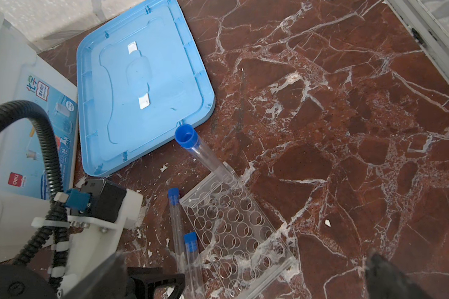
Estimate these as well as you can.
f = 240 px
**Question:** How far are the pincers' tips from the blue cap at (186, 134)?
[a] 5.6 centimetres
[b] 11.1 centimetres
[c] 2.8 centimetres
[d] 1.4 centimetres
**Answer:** [b] 11.1 centimetres

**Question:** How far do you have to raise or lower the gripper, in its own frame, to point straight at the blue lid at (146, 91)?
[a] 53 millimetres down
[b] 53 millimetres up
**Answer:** [a] 53 millimetres down

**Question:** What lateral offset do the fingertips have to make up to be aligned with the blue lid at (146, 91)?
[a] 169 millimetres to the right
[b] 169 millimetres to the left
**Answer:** [b] 169 millimetres to the left

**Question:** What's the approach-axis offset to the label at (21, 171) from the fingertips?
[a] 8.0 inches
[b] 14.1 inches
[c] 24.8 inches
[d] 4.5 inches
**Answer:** [a] 8.0 inches

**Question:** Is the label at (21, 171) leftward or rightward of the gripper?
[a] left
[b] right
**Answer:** [a] left

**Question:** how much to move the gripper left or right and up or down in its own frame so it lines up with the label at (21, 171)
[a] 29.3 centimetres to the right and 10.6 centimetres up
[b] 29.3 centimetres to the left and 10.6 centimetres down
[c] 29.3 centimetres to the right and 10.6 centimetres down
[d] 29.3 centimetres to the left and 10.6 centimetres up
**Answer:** [b] 29.3 centimetres to the left and 10.6 centimetres down

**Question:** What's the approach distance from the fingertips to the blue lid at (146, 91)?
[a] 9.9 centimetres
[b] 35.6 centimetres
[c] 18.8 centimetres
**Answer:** [b] 35.6 centimetres

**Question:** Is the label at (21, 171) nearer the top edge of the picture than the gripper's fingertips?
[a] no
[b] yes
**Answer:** [b] yes

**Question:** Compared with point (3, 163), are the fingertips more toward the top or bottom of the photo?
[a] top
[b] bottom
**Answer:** [b] bottom

